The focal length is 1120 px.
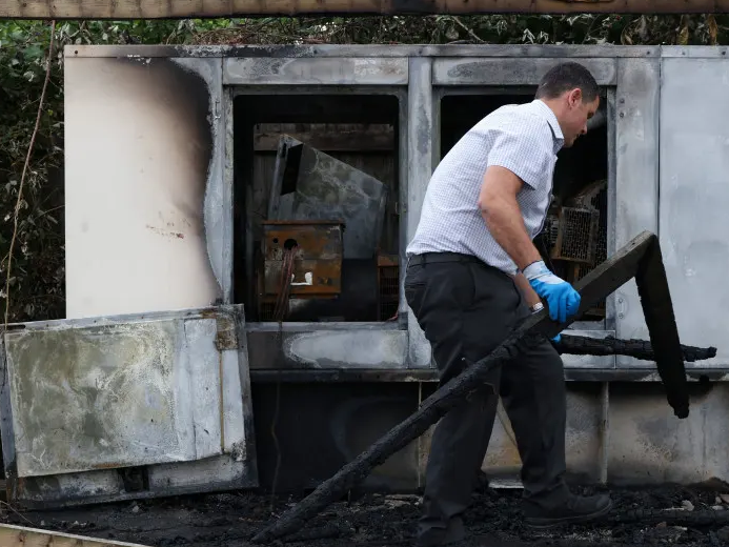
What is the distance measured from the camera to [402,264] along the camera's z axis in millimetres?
5762

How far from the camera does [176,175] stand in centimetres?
551

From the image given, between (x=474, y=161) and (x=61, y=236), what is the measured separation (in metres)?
3.07

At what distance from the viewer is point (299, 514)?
12.2 feet

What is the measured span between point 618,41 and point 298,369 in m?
3.22

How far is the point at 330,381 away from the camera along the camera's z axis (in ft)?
17.9

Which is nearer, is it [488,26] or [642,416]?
[642,416]

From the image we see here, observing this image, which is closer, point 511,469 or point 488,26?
point 511,469

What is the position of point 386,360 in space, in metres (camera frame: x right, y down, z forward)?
(0.11, 0.43, 5.50)

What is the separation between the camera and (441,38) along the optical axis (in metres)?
6.87

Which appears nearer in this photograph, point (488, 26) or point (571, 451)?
point (571, 451)

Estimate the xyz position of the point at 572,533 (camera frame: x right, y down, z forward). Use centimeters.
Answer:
(89, 111, 475)

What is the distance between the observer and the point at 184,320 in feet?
17.6

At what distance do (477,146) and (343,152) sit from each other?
365 cm

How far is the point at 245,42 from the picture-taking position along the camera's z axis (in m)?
6.91

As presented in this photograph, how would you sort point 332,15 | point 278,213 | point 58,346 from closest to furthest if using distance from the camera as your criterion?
point 332,15, point 58,346, point 278,213

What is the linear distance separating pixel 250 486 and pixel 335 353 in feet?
2.47

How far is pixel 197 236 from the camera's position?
5.51 meters

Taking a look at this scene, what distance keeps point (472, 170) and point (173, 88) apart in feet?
6.47

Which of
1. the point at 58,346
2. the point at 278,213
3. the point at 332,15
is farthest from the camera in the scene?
the point at 278,213

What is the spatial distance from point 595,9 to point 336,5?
816mm

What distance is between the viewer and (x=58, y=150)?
246 inches

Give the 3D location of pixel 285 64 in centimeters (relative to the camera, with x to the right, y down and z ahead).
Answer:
(-38, -100, 545)
